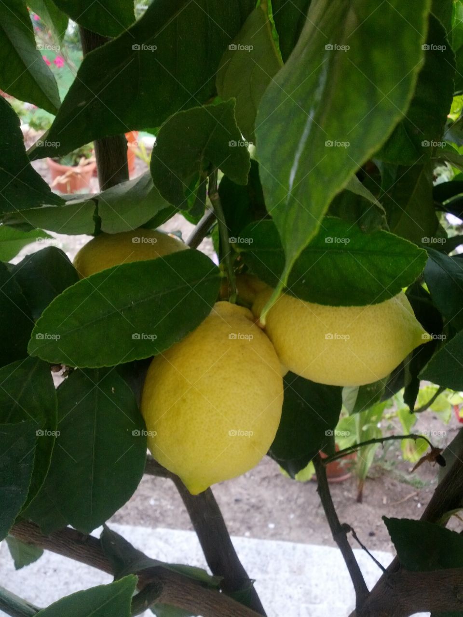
[request] What's the tree branch at (106, 144)'s width?
[A] 1.7 inches
[B] 0.4 inches
[C] 0.9 inches
[D] 0.2 inches
[reply] [C]
[request] What is the length of the fruit stem at (222, 233) at its widest or tallest, whichever is longer?
[A] 7.2 inches
[B] 2.7 inches
[C] 4.4 inches
[reply] [B]
[request] Looking at this picture, how long is the green leaf at (127, 312)?
[A] 5.5 inches
[B] 3.8 inches
[reply] [B]
[request] Tell me which of the ripe lemon at (215, 400) and the tree branch at (106, 144) sits nearer to the lens.
[A] the ripe lemon
[B] the tree branch
[reply] [A]
[request] Does the green leaf at (127, 312) fit in 4.1 inches of space side to side?
[A] No
[B] Yes
[reply] [B]
